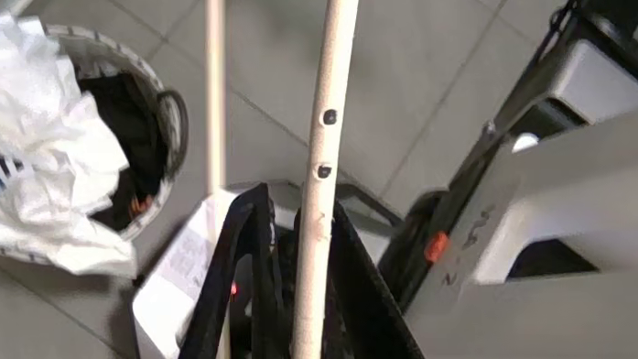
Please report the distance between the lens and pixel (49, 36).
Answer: 899 mm
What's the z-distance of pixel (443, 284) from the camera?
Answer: 411 mm
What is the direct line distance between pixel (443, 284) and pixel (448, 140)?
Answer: 1210 mm
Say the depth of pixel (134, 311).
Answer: 943 mm
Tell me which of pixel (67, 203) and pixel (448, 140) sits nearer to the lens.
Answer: Pixel (67, 203)
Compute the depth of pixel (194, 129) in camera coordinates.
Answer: 1329 mm
